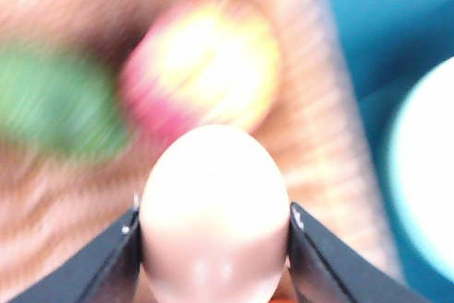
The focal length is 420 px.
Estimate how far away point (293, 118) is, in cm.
21.9
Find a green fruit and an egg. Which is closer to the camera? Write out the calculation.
Green fruit: pixel (51, 102), depth ~ 20.5 cm
Egg: pixel (213, 208), depth ~ 10.4 cm
Comparison: 10.4 < 20.5
Closer: egg
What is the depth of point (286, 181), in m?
0.230
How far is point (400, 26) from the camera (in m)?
0.298
